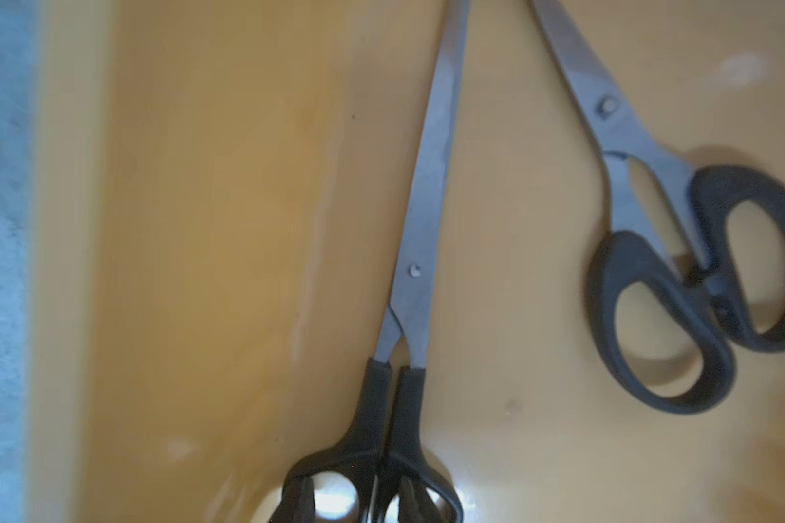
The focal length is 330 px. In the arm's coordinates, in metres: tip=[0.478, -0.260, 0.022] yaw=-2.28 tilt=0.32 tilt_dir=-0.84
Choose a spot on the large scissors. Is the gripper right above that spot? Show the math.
Large scissors: pixel (707, 191)
Spot straight below the gripper: (361, 488)
Offset right in the picture ≈ 0.084 m
Offset up in the picture ≈ 0.077 m
Picture right, in the arm's axes = (cos(yaw), sin(yaw)) = (cos(-2.28), sin(-2.28)) = (-0.651, -0.759)
Picture up, in the arm's axes = (-sin(yaw), cos(yaw)) = (0.759, -0.651)
Move = offset right · picture right + offset up · picture up = 0.084 · (-0.651, -0.759) + 0.077 · (0.759, -0.651) = (0.004, -0.114) m
New position = tip + move = (0.478, -0.260) + (0.004, -0.114) = (0.482, -0.374) m
Length of the move = √(0.004² + (-0.114)²) = 0.114 m
Lined up (within 0.02 m)? 0.114 ≥ 0.02, so no
